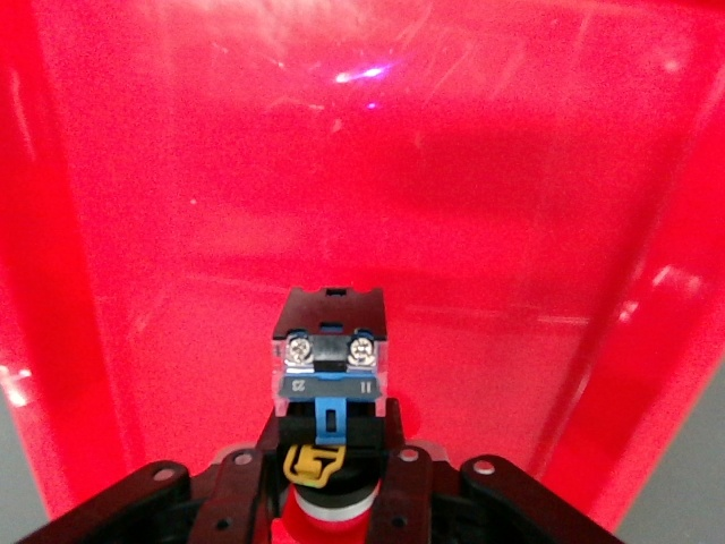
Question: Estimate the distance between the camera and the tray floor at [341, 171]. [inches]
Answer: I'd say 6.2 inches.

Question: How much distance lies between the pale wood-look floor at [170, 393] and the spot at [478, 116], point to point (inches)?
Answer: I don't see a pale wood-look floor.

